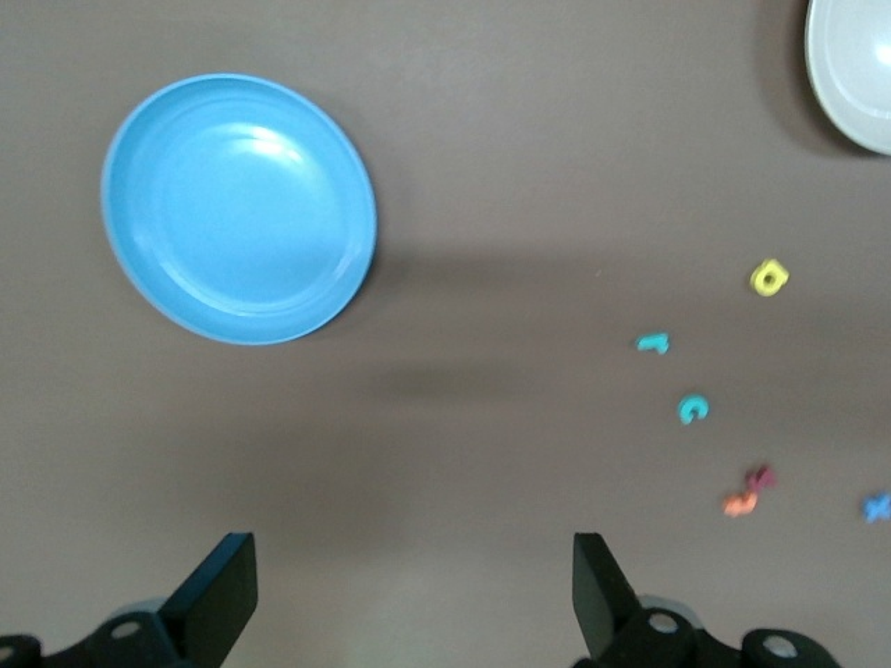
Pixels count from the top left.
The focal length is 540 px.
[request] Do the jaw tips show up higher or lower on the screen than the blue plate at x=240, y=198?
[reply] lower
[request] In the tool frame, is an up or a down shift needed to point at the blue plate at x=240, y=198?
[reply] up
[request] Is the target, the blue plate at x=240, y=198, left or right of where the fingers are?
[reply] left
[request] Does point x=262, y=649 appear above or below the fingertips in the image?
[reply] below
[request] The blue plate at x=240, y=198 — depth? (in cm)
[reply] around 41.2 cm
